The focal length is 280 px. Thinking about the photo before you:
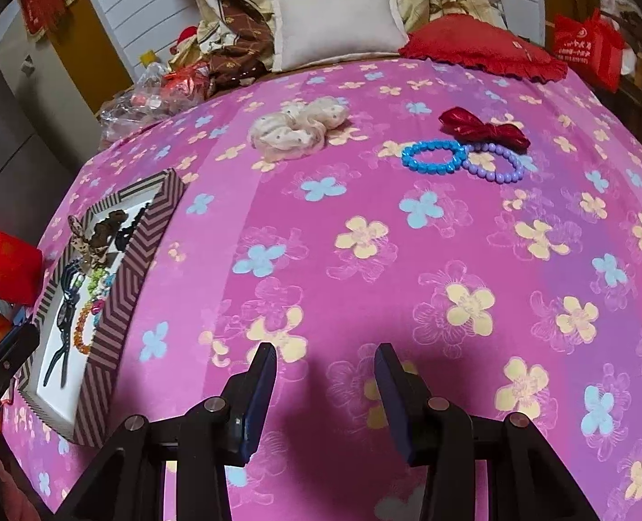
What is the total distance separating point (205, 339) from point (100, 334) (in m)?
0.109

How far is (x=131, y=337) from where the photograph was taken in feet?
0.702

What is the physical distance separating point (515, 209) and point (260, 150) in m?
0.289

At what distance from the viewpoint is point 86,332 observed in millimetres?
231

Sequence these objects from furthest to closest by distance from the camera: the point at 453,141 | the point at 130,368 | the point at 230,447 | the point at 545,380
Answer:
the point at 453,141
the point at 130,368
the point at 545,380
the point at 230,447

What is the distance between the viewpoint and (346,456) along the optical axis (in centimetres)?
12.9

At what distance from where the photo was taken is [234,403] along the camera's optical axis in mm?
75

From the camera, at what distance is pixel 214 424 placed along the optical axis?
0.065 metres

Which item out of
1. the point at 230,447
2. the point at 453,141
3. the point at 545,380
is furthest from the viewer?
the point at 453,141

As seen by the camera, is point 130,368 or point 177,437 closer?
point 177,437

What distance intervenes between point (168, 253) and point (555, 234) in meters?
0.374

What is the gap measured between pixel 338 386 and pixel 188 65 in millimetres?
1079

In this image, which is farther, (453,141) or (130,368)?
(453,141)

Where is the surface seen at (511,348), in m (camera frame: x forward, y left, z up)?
(0.140, -0.121, -0.053)

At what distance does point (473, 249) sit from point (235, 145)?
34.1 cm

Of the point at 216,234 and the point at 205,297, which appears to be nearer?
the point at 205,297

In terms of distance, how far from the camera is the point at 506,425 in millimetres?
58

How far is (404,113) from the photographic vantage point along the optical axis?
1.058ft

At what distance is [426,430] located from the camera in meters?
0.066

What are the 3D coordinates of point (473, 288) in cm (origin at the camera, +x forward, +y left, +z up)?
(17.0, -10.5, -1.7)

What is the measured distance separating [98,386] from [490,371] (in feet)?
1.000

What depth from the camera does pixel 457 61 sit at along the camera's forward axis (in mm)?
421

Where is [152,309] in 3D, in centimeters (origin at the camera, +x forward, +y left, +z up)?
(22.7, 16.1, -4.4)
